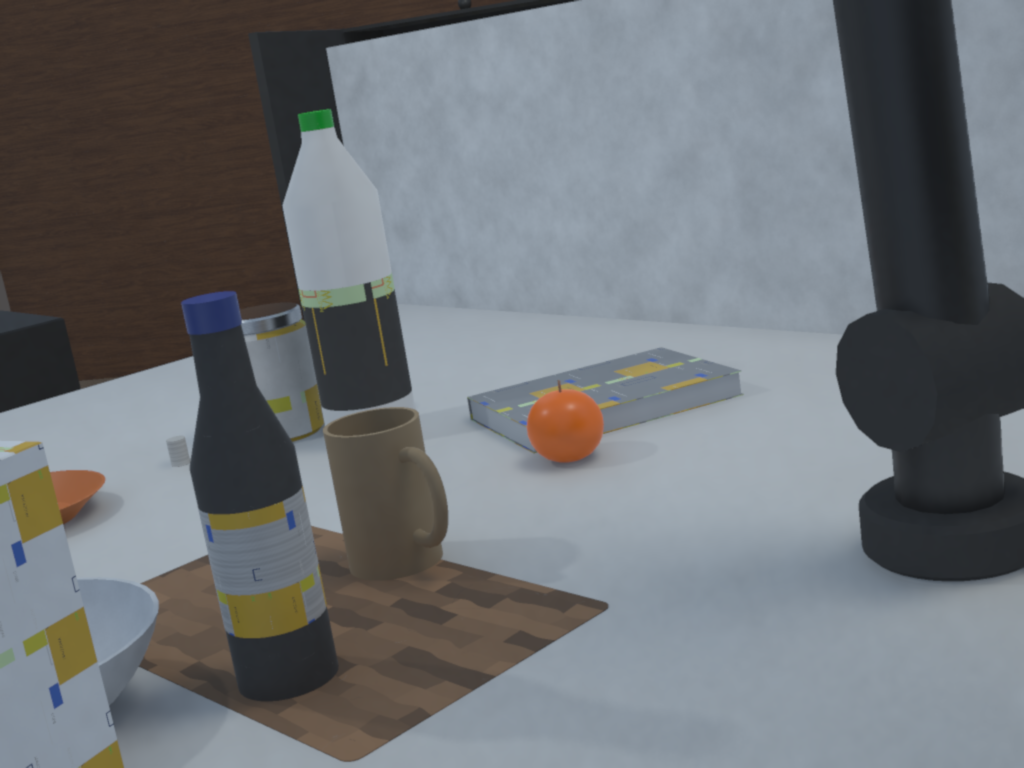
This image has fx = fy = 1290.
**Question:** How far does the camera sit from the bottle seen at column 344, row 277? In centimeters, please. Round it. Say it as you would aloud.
**Answer:** one hundred sixteen centimetres

**Question:** whats closer to the camera the mug seen at column 386, row 493 or the cap seen at column 178, row 451
**Answer:** the mug

**Question:** how far away is the bottle seen at column 344, row 277 from the cap seen at column 178, row 451
In centimeters, please. Round it. Say it as you would aloud.
**Answer:** twenty-five centimetres

**Question:** What distance separates the spot at pixel column 943, row 381 from the spot at pixel column 307, row 483? In centimeters, please. Round it. Say it as you would aloud.
**Answer:** fifty-nine centimetres

**Question:** Report the depth value at the spot at pixel column 89, row 564. In centimeters, please. Round it. Say it as you would aloud.
**Answer:** one hundred one centimetres

**Question:** How much is the distance from the spot at pixel column 89, row 564 to the mug seen at column 386, row 493? In centimeters, please. Round it. Say it as you would aloud.
**Answer:** twenty-nine centimetres

